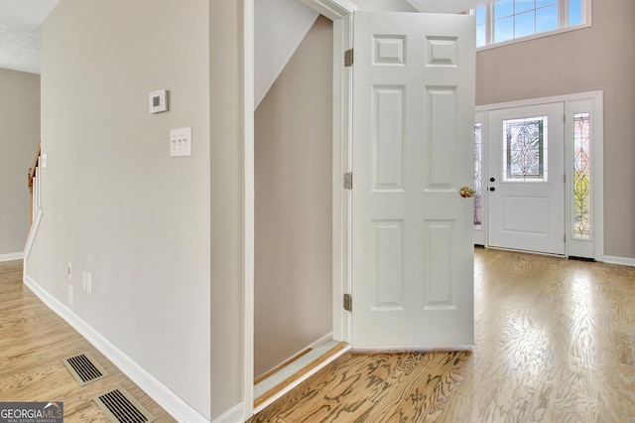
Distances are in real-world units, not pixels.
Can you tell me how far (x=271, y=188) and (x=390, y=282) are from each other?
894 mm

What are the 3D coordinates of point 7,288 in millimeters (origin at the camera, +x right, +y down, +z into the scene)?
(-2884, 715, 3303)

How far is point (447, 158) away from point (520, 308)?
1.51m

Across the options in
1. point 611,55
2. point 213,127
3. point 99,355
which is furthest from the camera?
point 611,55

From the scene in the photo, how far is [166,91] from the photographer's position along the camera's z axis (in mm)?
1513

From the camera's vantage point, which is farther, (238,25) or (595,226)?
(595,226)

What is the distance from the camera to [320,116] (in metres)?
2.22

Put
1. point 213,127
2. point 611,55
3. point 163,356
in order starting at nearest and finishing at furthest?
1. point 213,127
2. point 163,356
3. point 611,55

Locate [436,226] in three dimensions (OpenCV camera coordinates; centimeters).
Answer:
(70, 9, 208)

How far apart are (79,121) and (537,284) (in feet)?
13.2

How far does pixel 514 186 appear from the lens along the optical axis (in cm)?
496

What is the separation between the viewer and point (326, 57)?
223 centimetres

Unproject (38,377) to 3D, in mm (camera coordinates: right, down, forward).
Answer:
(-1428, 850, 1815)

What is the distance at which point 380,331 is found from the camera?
209 cm

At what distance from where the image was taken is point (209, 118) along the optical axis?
1313 millimetres

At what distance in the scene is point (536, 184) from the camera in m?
4.77

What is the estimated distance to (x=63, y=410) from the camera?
1.55 m

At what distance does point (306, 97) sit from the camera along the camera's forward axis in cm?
220

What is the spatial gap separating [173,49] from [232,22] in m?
0.30

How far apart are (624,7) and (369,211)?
4.47 m

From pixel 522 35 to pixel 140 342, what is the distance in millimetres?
5669

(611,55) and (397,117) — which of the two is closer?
(397,117)
